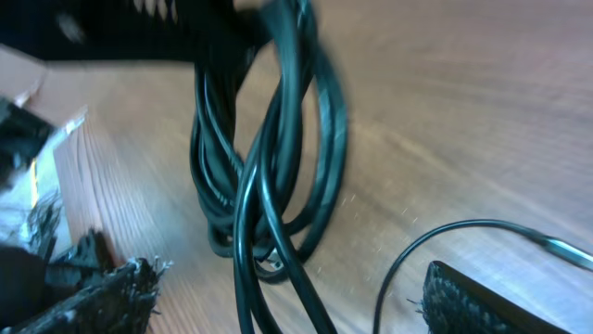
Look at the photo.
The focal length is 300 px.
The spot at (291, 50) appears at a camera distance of 103 millimetres.
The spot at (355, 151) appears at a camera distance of 341 millimetres.
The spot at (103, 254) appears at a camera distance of 433 millimetres.
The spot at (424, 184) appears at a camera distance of 288 millimetres.
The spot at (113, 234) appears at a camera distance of 464 millimetres.
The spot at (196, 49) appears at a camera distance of 125 millimetres.
